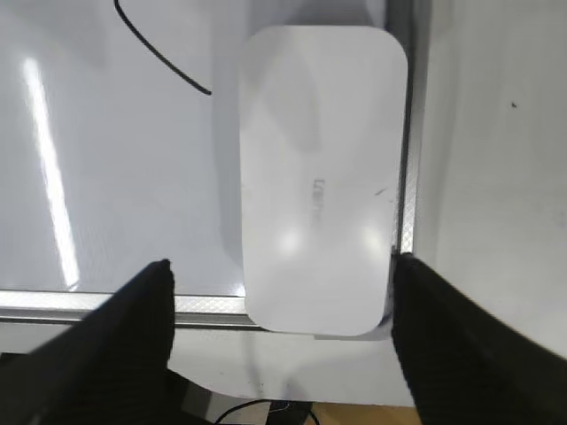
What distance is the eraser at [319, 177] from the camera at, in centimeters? That's 16.6 cm.
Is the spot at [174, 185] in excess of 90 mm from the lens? Yep.
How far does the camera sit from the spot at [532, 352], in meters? Somewhere near 0.075 m.
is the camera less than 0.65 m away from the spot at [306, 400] Yep.
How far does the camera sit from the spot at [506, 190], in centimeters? Roughly 20.7 cm from the viewpoint.
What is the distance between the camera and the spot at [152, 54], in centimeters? The spot at [152, 54] sits about 18.7 cm away.
